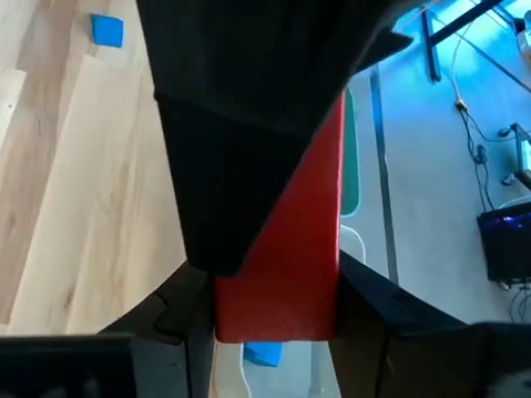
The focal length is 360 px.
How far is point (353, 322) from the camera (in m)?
0.075
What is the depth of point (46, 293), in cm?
30.6
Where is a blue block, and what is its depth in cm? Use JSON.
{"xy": [108, 26], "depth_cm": 40.0}
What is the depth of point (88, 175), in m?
0.355
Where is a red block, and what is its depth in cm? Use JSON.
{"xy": [275, 302], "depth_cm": 8.5}
